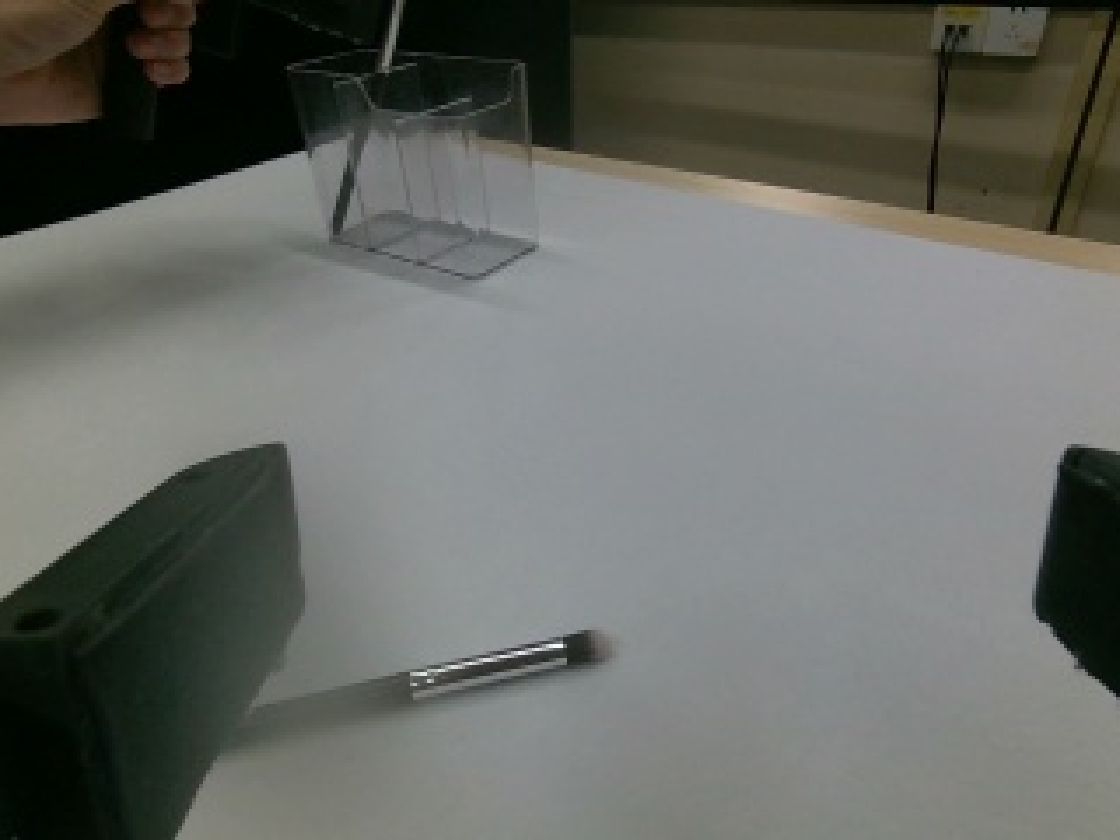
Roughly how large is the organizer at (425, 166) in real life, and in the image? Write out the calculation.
Real span ~ 12.1 cm
Edge pixels: (413, 54), (413, 264)
Span in pixels = 264 - 54 = 210 px
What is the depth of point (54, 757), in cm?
5.4
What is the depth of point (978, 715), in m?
0.183
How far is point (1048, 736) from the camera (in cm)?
17.8
